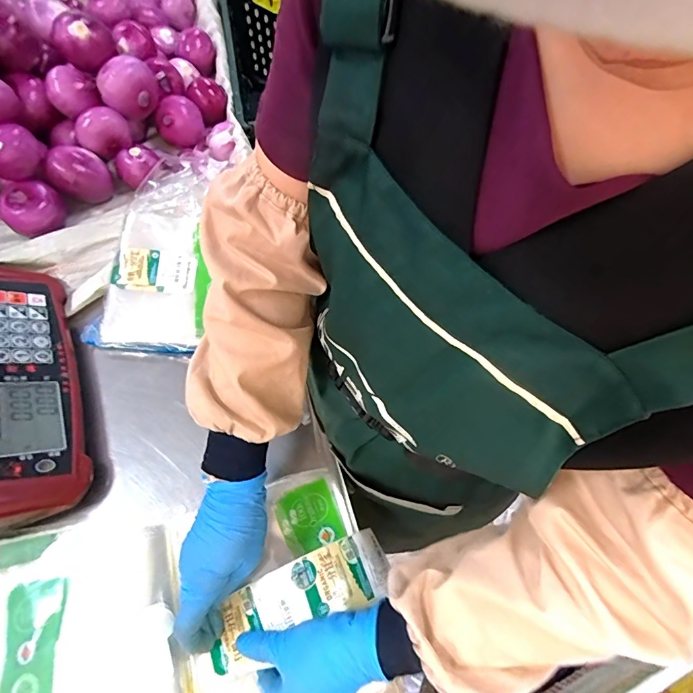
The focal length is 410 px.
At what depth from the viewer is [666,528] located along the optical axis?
24.0cm

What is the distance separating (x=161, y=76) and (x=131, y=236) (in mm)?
304

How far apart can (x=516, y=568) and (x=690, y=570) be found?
102 mm

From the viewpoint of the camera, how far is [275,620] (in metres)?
0.397

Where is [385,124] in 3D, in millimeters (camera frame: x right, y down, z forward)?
(20, -117, 215)

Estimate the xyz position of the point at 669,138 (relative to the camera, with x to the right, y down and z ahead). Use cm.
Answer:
(12.0, -7.7, 15.0)

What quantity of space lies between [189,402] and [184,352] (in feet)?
0.631

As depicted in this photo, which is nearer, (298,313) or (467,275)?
(467,275)

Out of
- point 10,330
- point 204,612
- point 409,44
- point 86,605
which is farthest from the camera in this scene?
point 10,330

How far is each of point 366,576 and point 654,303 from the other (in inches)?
14.27

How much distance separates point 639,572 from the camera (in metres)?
0.257

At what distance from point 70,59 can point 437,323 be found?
2.399 ft

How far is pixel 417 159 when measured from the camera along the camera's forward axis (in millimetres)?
206

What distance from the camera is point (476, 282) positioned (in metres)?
0.212

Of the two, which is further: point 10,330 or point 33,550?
point 10,330

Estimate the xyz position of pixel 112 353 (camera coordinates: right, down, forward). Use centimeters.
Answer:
(-31.6, 0.9, 56.0)

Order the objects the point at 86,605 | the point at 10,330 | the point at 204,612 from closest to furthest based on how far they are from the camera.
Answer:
the point at 204,612, the point at 86,605, the point at 10,330

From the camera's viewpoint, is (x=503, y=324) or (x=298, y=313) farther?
(x=298, y=313)

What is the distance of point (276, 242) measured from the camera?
0.325 meters

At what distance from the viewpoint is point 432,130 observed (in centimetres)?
19.7

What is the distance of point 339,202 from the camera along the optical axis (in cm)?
25.5

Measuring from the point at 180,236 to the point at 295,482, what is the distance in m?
0.394

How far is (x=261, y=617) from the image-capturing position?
0.402 m
